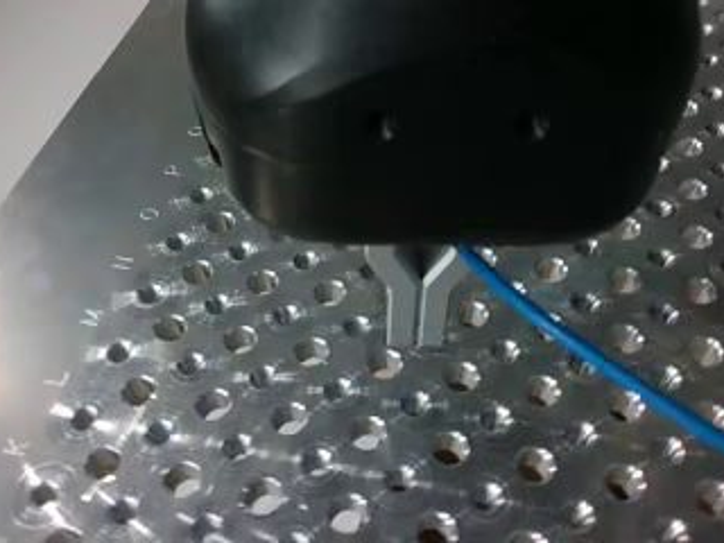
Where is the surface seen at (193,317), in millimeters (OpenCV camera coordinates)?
(-47, 13, 190)

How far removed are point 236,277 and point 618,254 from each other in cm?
11.1

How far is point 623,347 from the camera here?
7.06 inches

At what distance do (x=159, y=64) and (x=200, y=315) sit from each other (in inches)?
4.82

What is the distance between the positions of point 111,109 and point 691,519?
0.221 metres

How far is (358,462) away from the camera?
162mm

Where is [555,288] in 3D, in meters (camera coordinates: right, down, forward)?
(0.054, 0.005, 0.192)

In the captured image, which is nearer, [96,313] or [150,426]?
[150,426]

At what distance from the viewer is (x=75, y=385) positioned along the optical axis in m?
0.178

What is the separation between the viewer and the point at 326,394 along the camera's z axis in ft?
0.571

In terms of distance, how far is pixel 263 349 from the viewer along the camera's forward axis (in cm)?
18.3

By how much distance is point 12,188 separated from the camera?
0.225 metres

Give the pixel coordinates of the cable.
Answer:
[616,378]

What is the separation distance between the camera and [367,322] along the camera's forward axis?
18.8cm

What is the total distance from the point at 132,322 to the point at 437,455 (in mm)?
91

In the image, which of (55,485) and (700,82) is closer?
(55,485)

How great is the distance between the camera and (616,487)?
0.515ft

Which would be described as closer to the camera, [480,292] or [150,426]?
[150,426]
